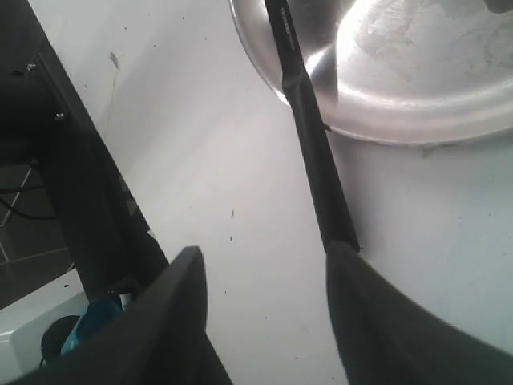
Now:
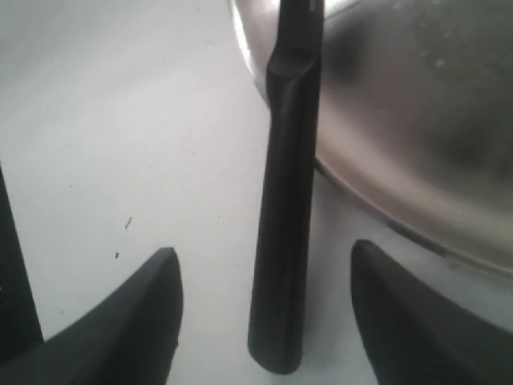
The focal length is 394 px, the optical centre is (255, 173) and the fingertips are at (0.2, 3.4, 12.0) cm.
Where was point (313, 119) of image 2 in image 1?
[316, 102]
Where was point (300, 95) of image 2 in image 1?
[304, 91]
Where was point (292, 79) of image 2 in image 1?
[296, 85]
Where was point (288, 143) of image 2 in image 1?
[305, 117]
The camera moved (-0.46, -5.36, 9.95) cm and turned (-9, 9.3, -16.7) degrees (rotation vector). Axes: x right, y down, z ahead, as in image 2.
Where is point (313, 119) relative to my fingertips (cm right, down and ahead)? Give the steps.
Same point in image 1: (316, 102)
Lens distortion: small
With the camera's turn undone = (316, 102) rotated by (9, -9.3, 16.7) degrees = (281, 50)
Shift in y = 50 − 119 = -69 px
Pixels from centre = 50 − 173 = -123 px
Depth = (focal length × move down − pixels from centre × move ahead) ÷ shift = (394 × (-5.36) − (-123) × 9.95) ÷ (-69) = (-2111.84 − (-1223.85)) ÷ (-69) = -887.99 ÷ (-69) = 12.9 cm
Right of the camera = (x − centre x) × depth ÷ focal length = (313 − 255) × 12.9 ÷ 394 = 1.9 cm
Down from the camera = (y − centre y) × depth ÷ focal length = (119 − 173) × 12.9 ÷ 394 = -1.8 cm
From the fingertips = (right, down, depth) − fingertips = (1.9, -1.8, 12.9) − (0.2, 3.4, 12.0) = (1.7, -5.2, 0.9) cm
Between the fingers? no
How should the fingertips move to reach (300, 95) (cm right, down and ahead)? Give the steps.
Same point in image 1: (304, 91)
Lens distortion: small
With the camera's turn undone = (304, 91) rotated by (9, -9.3, 16.7) degrees = (273, 35)
Shift in y = 35 − 95 = -60 px
Pixels from centre = 35 − 173 = -138 px
Depth = (focal length × move down − pixels from centre × move ahead) ÷ shift = (394 × (-5.36) − (-138) × 9.95) ÷ (-60) = (-2111.84 − (-1373.1)) ÷ (-60) = -738.74 ÷ (-60) = 12.3 cm
Right of the camera = (x − centre x) × depth ÷ focal length = (300 − 255) × 12.3 ÷ 394 = 1.4 cm
Down from the camera = (y − centre y) × depth ÷ focal length = (95 − 173) × 12.3 ÷ 394 = -2.4 cm
From the fingertips = (right, down, depth) − fingertips = (1.4, -2.4, 12.3) − (0.2, 3.4, 12.0) = (1.2, -5.8, 0.3) cm
Between the fingers? no
